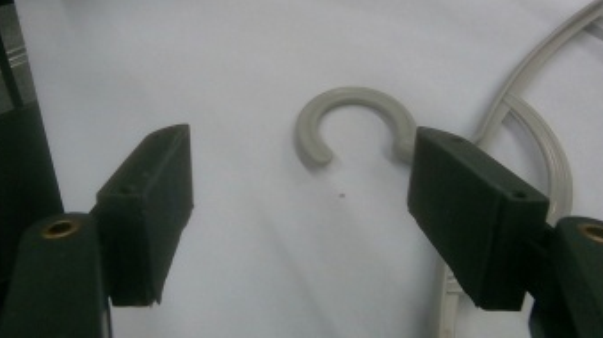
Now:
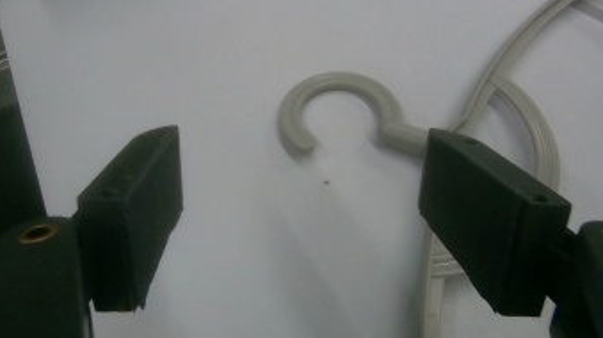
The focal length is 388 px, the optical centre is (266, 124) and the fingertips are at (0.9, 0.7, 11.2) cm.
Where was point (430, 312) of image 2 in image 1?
[444, 328]
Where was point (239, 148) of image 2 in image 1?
[255, 158]
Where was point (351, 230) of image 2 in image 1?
[365, 244]
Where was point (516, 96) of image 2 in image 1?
[530, 117]
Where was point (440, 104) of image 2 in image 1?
[454, 122]
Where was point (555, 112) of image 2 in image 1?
[568, 135]
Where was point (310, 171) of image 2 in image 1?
[326, 184]
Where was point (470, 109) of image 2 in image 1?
[484, 129]
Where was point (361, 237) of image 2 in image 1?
[376, 251]
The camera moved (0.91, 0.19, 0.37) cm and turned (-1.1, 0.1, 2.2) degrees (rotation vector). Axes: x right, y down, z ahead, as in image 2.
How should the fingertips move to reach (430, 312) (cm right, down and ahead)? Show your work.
In image 1: (444, 328)
Lens distortion: small
Corrected for the turn = (444, 328) rotated by (1.1, -0.1, -2.2) degrees = (449, 312)
Disparity in x = 449 - 430 = 19 px
Pixels from centre = 449 - 266 = 183 px
Depth = (focal length × move right - pixels from centre × move ahead) / disparity = (388 × 0.91 - 183 × 0.37) / 19 = (353.08 - 67.71) / 19 = 285.37 / 19 = 15.0 cm
Right of the camera = (x - centre x) × depth / focal length = (430 - 266) × 15.0 / 388 = 6.3 cm
Down from the camera = (y - centre y) × depth / focal length = (312 - 124) × 15.0 / 388 = 7.3 cm
From the fingertips = (right, down, depth) - fingertips = (6.3, 7.3, 15.0) - (0.9, 0.7, 11.2) = (5.4, 6.6, 3.8) cm
Between the fingers? no
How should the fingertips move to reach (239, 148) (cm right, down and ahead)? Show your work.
In image 1: (255, 158)
Lens distortion: small
Corrected for the turn = (255, 158) rotated by (1.1, -0.1, -2.2) degrees = (256, 151)
Disparity in x = 256 - 239 = 17 px
Pixels from centre = 256 - 266 = -10 px
Depth = (focal length × move right - pixels from centre × move ahead) / disparity = (388 × 0.91 - (-10) × 0.37) / 17 = (353.08 - (-3.7)) / 17 = 356.78 / 17 = 21.0 cm
Right of the camera = (x - centre x) × depth / focal length = (239 - 266) × 21.0 / 388 = -1.5 cm
Down from the camera = (y - centre y) × depth / focal length = (148 - 124) × 21.0 / 388 = 1.3 cm
From the fingertips = (right, down, depth) - fingertips = (-1.5, 1.3, 21.0) - (0.9, 0.7, 11.2) = (-2.4, 0.6, 9.8) cm
Between the fingers? no
